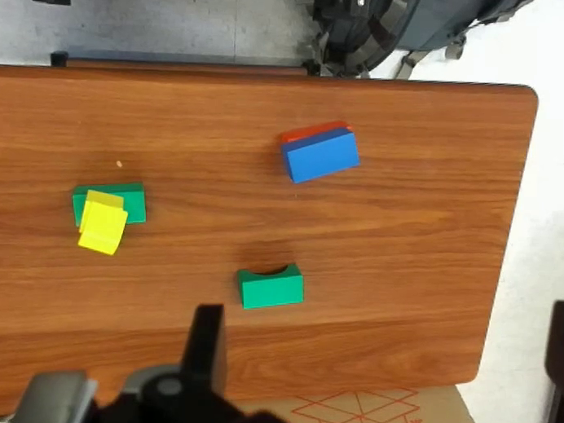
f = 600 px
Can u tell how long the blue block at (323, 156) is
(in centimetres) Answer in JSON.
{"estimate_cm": 7}
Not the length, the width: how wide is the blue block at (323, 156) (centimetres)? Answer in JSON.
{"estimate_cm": 4}
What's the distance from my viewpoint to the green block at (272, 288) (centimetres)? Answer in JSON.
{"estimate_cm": 59}
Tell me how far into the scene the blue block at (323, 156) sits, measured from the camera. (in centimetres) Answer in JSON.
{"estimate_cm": 55}
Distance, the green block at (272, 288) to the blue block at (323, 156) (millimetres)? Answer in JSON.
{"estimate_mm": 140}
